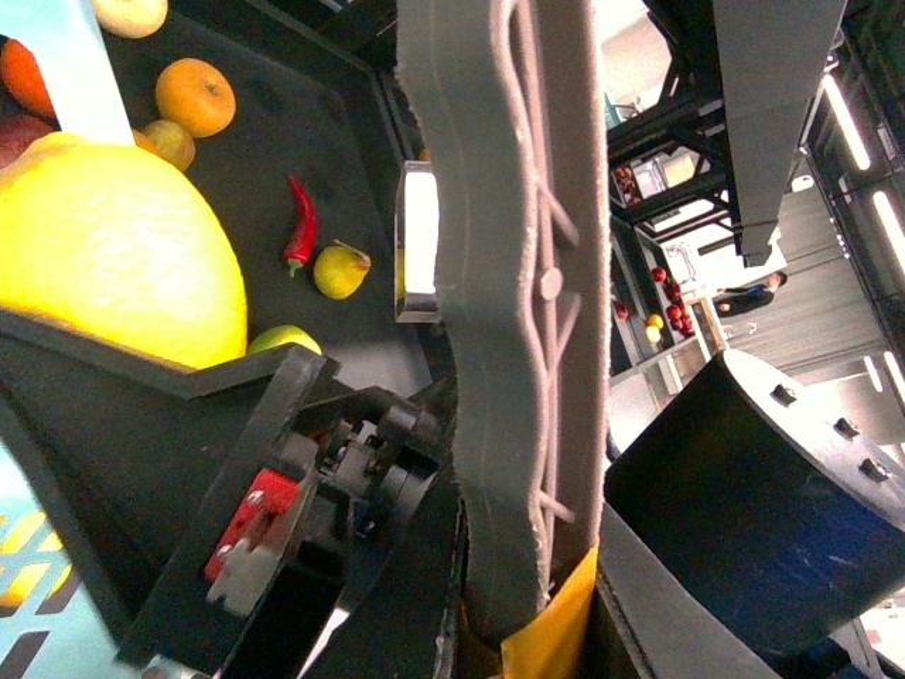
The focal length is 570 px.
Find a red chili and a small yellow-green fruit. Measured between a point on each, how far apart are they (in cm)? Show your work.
Red chili: pixel (307, 227), depth ≈ 74.9 cm
Small yellow-green fruit: pixel (340, 269), depth ≈ 73.5 cm
Offset across the image ≈ 7.5 cm
Depth offset = 74.9 - 73.5 = 1.4 cm
Straight-line distance = sqrt(offset across the image^2 + depth offset^2) = sqrt(7.5^2 + 1.4^2) = 7.6 cm
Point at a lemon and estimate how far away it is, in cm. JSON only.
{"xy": [113, 255], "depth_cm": 11.9}
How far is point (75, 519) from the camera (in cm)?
10.5
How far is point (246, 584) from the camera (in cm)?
9.4
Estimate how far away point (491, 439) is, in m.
0.060
